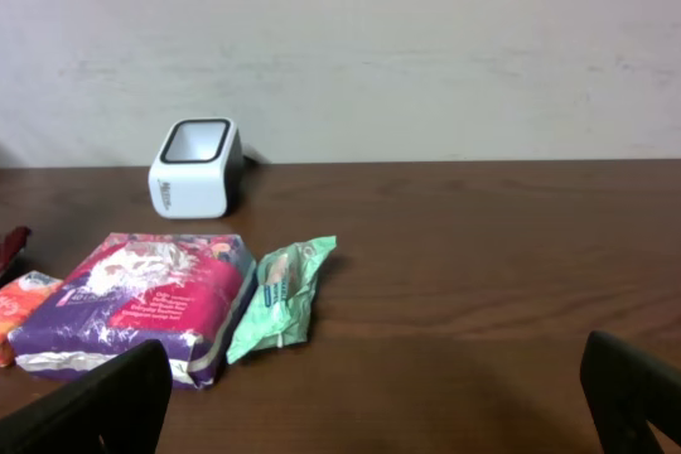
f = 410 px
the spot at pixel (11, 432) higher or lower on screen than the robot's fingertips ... lower
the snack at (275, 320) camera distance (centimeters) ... 28
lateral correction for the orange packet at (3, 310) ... left
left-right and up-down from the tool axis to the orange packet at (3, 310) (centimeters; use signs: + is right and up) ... -28, -12
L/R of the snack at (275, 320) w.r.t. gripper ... left
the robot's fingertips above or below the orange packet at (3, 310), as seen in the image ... below
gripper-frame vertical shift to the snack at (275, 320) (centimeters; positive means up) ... -11
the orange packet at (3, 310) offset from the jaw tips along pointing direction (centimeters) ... 18
